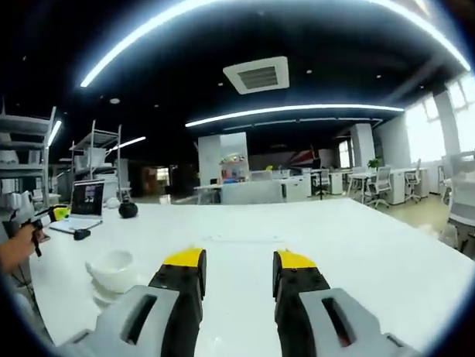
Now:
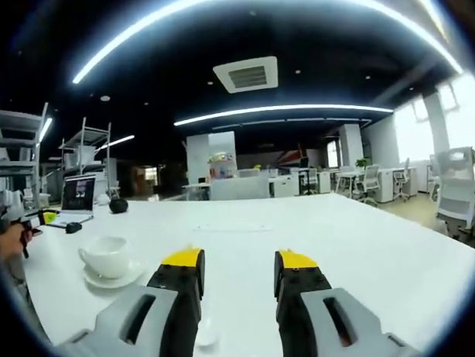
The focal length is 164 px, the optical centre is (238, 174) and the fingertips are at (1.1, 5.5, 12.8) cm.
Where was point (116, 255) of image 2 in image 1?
[124, 271]
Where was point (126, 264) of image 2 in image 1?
[134, 278]
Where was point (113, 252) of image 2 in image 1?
[120, 269]
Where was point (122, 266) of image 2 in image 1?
[130, 281]
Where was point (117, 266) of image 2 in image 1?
[124, 281]
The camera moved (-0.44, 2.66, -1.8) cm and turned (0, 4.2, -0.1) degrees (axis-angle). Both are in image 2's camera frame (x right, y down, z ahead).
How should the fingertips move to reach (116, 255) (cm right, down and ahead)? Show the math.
In image 1: (124, 271)
Lens distortion: too large to triangulate
Estimated depth ≈ 19.4 cm
Right of the camera ≈ -20.8 cm
Down from the camera ≈ 13.7 cm
From the fingertips = (right, down, depth) − fingertips = (-20.8, 13.7, 19.4) − (1.1, 5.5, 12.8) = (-21.9, 8.2, 6.6) cm
If I closed now, would that point be between the fingertips? no
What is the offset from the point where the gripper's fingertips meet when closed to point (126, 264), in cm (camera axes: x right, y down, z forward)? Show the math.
In image 1: (134, 278)
Lens distortion: too large to triangulate
Estimated depth ≈ 21.6 cm
Right of the camera ≈ -20.9 cm
Down from the camera ≈ 16.8 cm
From the fingertips = (right, down, depth) − fingertips = (-20.9, 16.8, 21.6) − (1.1, 5.5, 12.8) = (-22.0, 11.3, 8.8) cm
If I closed now, would that point be between the fingertips? no
